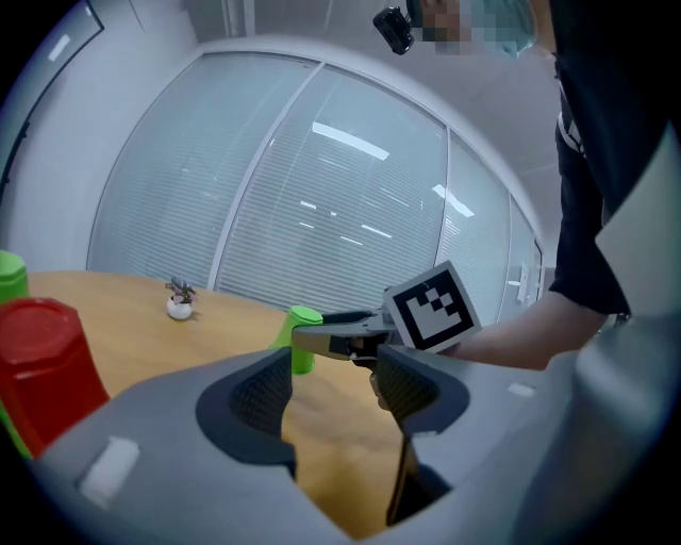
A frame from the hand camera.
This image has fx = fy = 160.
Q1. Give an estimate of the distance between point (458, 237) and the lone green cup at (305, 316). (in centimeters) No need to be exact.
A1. 118 centimeters.

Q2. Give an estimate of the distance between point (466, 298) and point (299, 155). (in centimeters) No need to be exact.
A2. 88 centimeters.

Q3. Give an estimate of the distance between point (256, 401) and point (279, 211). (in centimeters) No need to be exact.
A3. 74 centimeters.

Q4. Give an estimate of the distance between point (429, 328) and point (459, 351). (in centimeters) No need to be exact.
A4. 7 centimeters.

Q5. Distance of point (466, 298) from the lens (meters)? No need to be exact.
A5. 0.11 meters.

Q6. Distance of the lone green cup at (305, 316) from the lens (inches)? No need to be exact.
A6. 8 inches.

